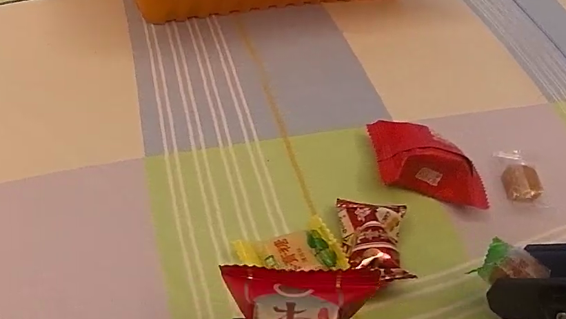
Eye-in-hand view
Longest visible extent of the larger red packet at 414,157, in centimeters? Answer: About 6.0 cm.
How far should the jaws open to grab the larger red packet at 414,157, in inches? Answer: About 1.2 in.
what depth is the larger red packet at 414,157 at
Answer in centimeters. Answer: About 25.3 cm.
